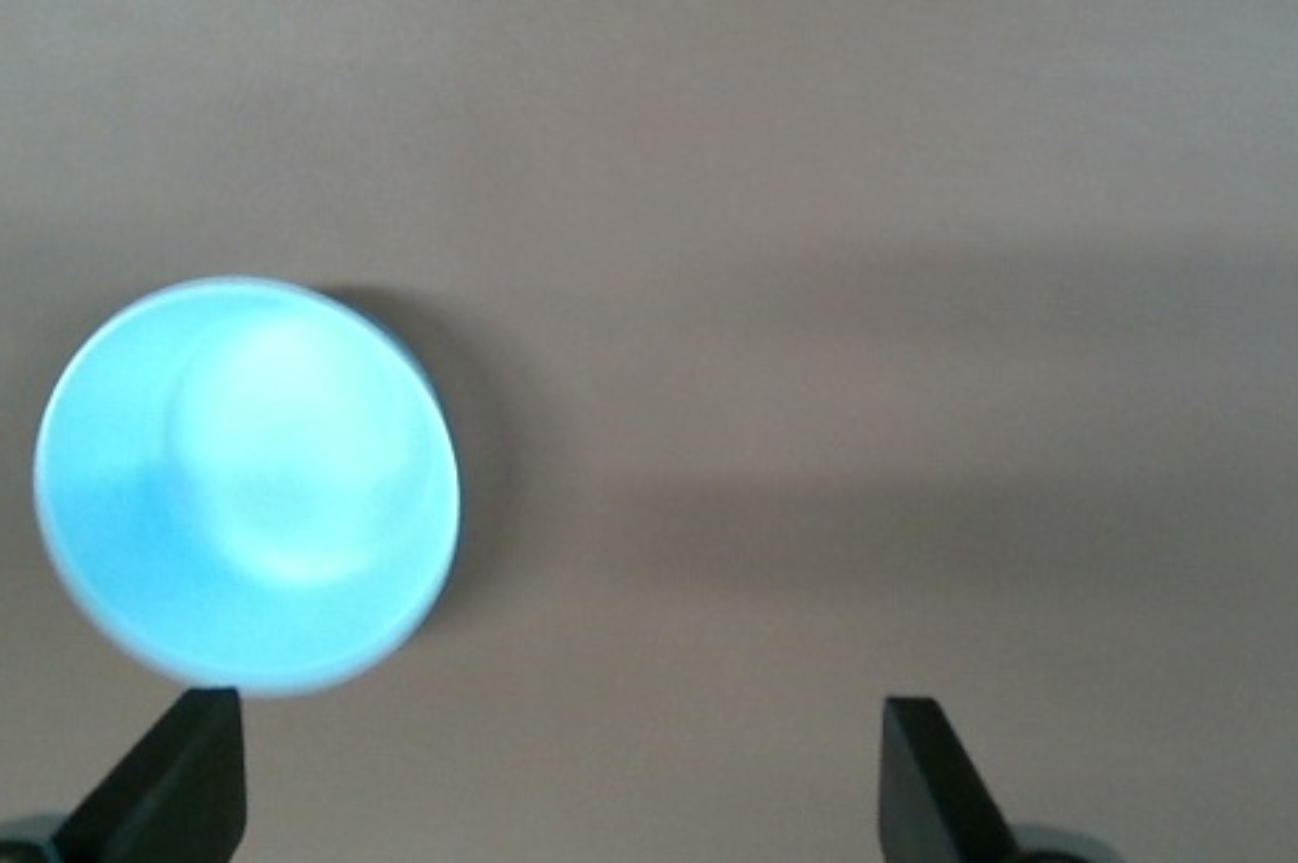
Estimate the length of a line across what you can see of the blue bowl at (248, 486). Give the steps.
Physical size ≈ 11.7 cm
Edge pixels: (35, 486), (458, 486)
Size in the image = 458 − 35 = 423 px
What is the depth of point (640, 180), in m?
0.33
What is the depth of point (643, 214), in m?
0.33
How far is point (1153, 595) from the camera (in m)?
0.35
